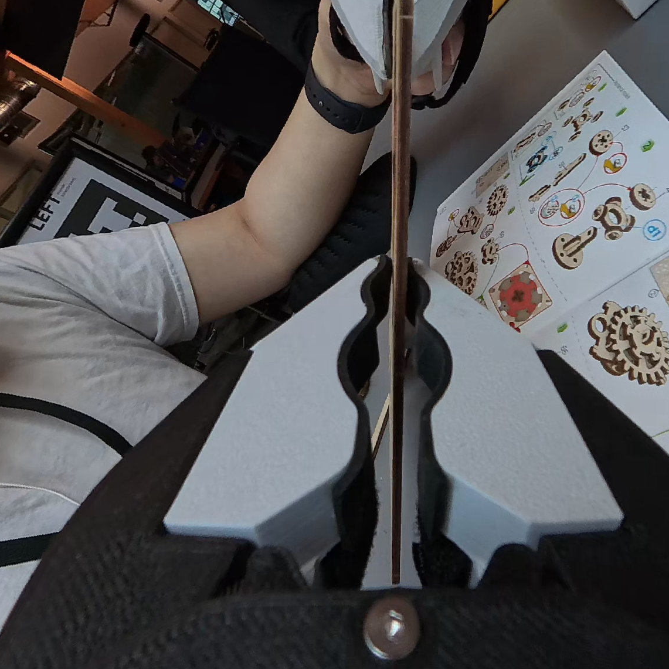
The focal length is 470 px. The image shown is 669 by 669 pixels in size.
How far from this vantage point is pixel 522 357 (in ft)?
0.292

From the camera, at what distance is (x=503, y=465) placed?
0.232 ft

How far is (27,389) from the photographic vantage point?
413mm

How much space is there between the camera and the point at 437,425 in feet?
0.258

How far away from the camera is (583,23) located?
0.869 ft

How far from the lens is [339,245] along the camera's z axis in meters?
0.416

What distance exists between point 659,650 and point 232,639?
0.044 metres

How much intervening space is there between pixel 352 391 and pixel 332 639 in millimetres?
42

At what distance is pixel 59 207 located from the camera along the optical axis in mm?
931

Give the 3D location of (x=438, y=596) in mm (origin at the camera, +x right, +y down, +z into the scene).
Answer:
(12, 29, 54)

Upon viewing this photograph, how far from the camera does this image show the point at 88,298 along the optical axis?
47.7cm

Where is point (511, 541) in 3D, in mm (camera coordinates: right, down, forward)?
(25, 28, 63)

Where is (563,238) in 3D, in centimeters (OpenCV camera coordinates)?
(10.3, -4.3, 19.4)

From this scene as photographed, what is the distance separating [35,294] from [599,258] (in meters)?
0.455

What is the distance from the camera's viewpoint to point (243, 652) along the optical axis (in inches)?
2.09

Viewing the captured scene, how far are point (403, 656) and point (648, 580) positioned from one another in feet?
0.103
